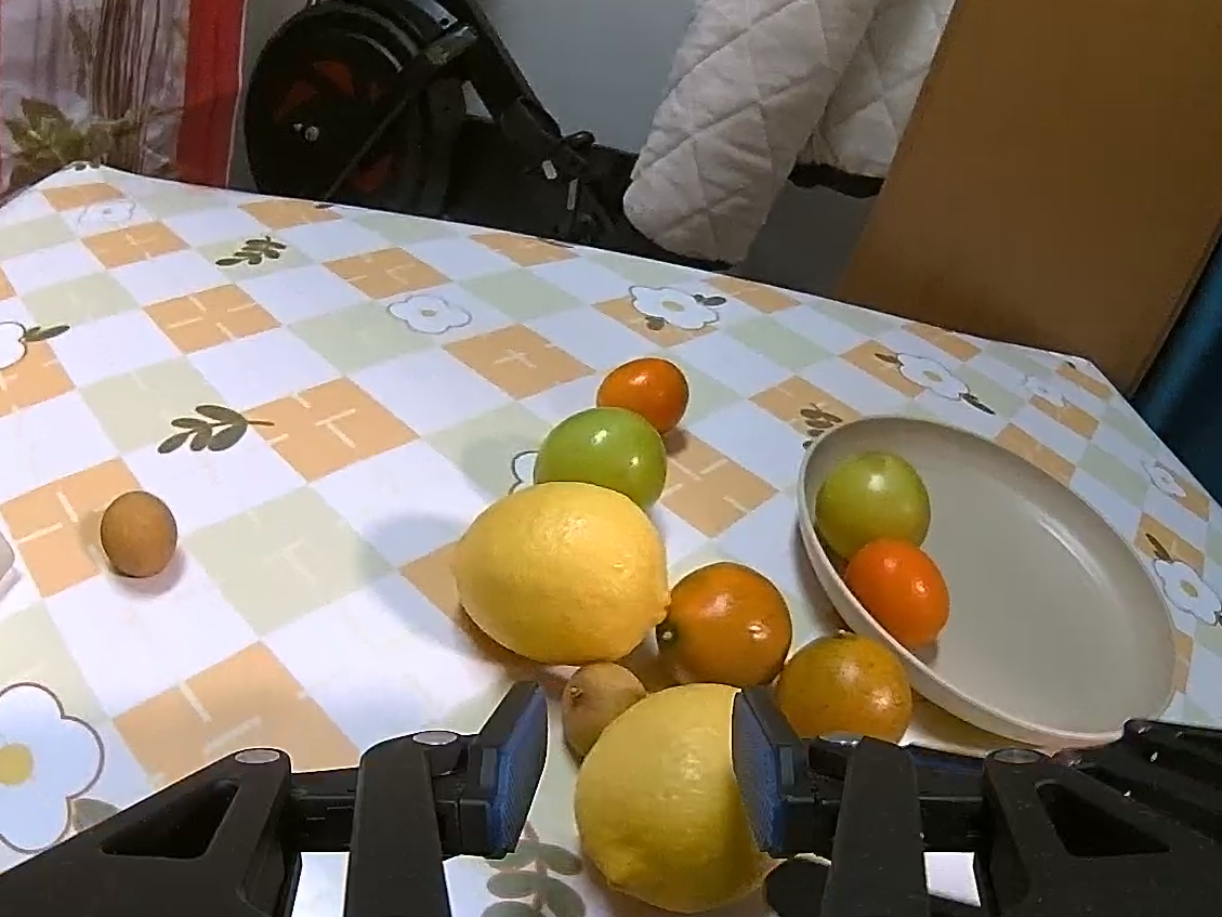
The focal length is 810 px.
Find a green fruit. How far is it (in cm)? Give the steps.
Pixel: (614, 450)
Edge pixels: (547, 438), (665, 465)
Apparent size = sqrt((665 - 547)**2 + (465 - 438)**2) = 121 px
Physical size ~ 4.4 cm
Depth = focal length * physical size / apparent size = 810 * 4.4 / 121 = 29.5 cm
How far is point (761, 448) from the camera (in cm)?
38.9
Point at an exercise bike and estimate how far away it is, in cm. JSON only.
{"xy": [356, 99], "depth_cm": 112.3}
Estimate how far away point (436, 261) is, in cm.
45.7
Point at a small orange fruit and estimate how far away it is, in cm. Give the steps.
Pixel: (728, 621)
Edge pixels: (664, 619), (792, 629)
Apparent size = sqrt((792 - 664)**2 + (629 - 619)**2) = 128 px
Physical size ~ 4.1 cm
Depth = focal length * physical size / apparent size = 810 * 4.1 / 128 = 25.9 cm
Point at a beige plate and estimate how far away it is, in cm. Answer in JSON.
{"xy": [1053, 646], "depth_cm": 32.1}
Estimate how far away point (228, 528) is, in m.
0.260
